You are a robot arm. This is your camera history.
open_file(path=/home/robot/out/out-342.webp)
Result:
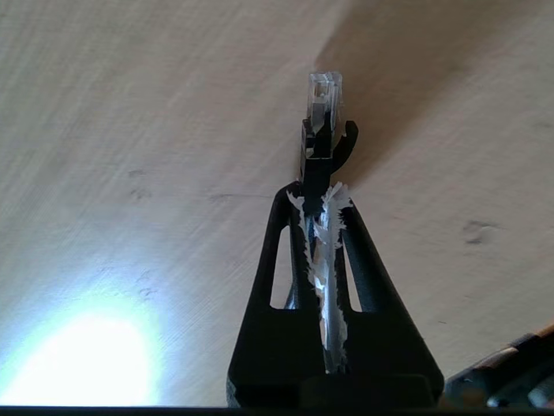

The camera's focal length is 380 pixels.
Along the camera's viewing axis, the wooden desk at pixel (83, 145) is 11 cm out.
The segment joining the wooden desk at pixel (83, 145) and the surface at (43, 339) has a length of 10 cm.
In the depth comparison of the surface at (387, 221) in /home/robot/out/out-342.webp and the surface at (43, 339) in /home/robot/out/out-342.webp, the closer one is the surface at (387, 221) in /home/robot/out/out-342.webp.
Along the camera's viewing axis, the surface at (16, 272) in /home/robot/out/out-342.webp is 14 cm out.
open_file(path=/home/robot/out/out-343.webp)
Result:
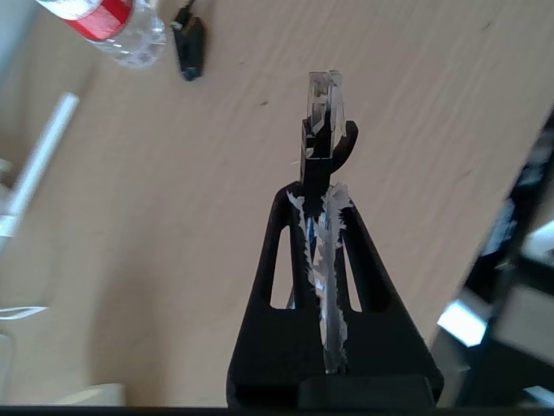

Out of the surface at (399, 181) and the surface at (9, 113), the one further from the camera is the surface at (9, 113).
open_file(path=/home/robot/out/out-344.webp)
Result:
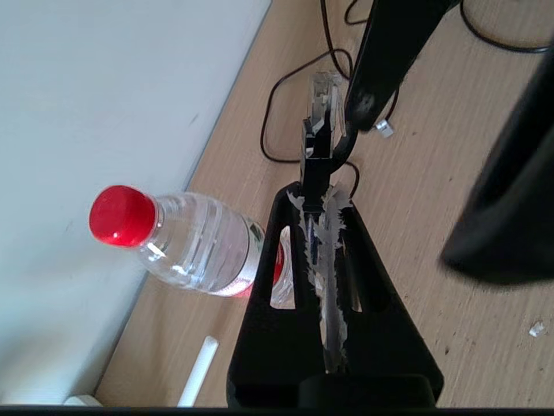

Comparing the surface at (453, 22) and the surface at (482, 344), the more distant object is the surface at (453, 22).
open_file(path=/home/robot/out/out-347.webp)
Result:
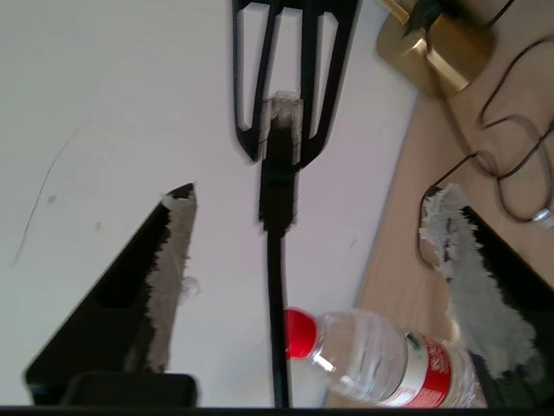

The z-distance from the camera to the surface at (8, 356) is 33 cm.
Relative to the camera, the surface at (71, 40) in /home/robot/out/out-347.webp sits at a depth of 36 cm.
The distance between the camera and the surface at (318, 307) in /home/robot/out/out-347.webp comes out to 48 cm.
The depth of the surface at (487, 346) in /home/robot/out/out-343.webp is 32 cm.
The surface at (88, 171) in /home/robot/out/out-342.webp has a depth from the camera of 11 cm.
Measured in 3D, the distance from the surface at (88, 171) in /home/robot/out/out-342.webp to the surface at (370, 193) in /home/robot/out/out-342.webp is 9 cm.
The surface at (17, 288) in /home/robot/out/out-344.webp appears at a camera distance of 34 cm.
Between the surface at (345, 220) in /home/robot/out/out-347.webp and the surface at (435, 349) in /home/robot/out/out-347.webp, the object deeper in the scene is the surface at (345, 220) in /home/robot/out/out-347.webp.
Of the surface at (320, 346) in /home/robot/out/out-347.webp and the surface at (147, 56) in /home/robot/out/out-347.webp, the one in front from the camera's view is the surface at (320, 346) in /home/robot/out/out-347.webp.
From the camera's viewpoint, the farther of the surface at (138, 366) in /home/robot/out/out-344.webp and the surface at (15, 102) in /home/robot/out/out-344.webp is the surface at (138, 366) in /home/robot/out/out-344.webp.
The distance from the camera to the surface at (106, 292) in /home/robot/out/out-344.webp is 42 cm.
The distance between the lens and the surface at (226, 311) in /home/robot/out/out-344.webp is 39 cm.
